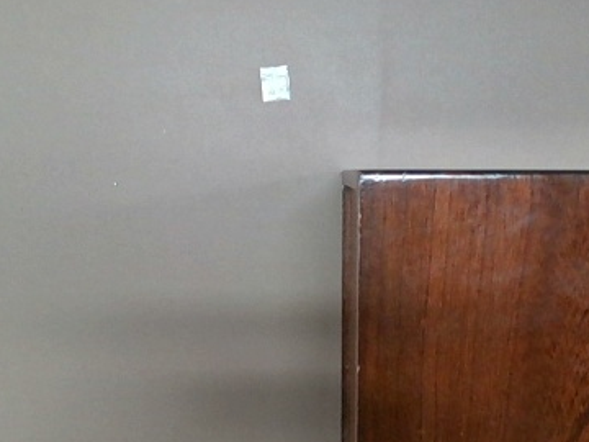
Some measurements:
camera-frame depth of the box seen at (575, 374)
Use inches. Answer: 14.1 in
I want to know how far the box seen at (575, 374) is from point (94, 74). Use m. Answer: 0.449 m
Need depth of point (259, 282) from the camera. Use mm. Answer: 571 mm
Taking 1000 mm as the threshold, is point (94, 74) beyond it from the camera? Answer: No
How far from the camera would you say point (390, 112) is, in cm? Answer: 55.9 cm
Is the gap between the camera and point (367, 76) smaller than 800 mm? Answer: Yes
